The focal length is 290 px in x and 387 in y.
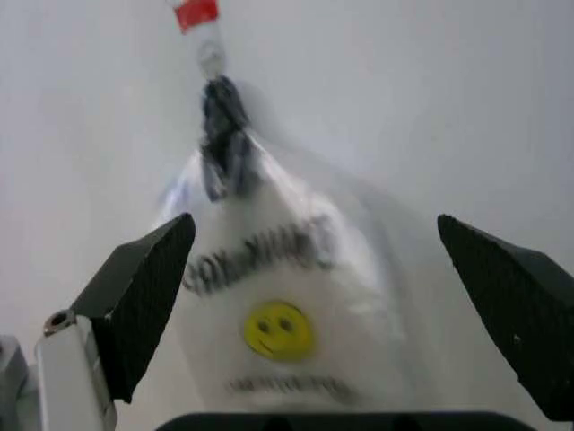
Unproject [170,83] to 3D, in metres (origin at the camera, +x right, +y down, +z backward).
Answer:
(-0.154, -0.137, -0.391)

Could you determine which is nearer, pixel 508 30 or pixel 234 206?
pixel 508 30

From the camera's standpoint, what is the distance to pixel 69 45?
1.401 feet

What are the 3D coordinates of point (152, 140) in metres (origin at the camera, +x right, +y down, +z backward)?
(-0.193, -0.086, -0.422)

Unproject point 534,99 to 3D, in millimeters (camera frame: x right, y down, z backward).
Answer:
(242, -87, -280)

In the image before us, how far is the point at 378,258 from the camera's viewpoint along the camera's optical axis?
293 millimetres

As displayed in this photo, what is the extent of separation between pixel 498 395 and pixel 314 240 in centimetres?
27.8

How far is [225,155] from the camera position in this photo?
1.152ft

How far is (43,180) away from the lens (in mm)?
516

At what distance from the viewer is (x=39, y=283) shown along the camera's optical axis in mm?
595

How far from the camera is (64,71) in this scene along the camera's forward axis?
0.44 m

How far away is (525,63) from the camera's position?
0.28m

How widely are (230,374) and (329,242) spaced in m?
0.23

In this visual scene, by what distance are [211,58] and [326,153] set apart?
6.71 inches

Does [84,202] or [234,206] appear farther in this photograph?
[84,202]

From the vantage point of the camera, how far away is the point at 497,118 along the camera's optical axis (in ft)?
0.96

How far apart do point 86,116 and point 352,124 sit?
40.5 centimetres

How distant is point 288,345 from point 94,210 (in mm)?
373

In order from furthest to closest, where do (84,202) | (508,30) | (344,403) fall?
(84,202)
(344,403)
(508,30)

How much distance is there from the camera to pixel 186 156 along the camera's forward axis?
16.18 inches

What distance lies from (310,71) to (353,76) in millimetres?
49

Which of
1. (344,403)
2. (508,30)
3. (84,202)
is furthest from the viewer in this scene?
(84,202)

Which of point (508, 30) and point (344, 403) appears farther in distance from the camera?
point (344, 403)
